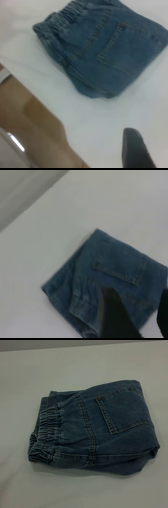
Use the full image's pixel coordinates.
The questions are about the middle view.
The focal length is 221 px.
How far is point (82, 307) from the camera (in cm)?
52.2
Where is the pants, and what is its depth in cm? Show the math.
Pixel: (110, 269)
Endpoints: (74, 254), (145, 322)
Apparent size = √((145 − 74)² + (322 − 254)²) = 98 px
Actual size ≈ 25.0 cm
Depth = focal length × actual size / apparent size = 221 × 25.0 / 98 = 56.4 cm
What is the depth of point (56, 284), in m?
0.586
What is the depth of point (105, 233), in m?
0.637
